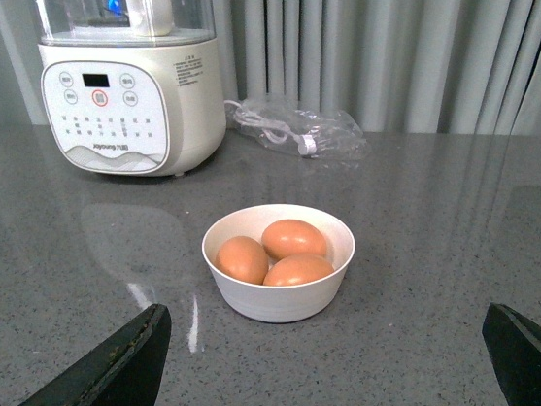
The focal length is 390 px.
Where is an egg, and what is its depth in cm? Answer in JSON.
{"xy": [297, 269], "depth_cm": 27.5}
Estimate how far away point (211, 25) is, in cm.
53.8
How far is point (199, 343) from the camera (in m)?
0.272
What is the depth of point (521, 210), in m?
0.450
